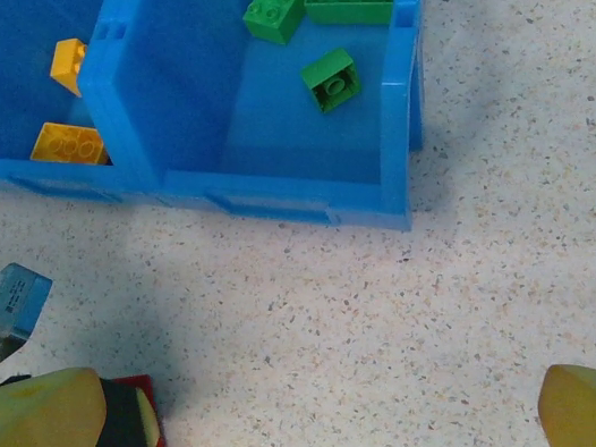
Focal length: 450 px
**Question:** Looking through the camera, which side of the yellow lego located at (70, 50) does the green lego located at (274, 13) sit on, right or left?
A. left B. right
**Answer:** B

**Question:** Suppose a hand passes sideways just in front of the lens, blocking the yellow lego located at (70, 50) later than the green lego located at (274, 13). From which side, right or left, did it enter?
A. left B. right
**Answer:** B

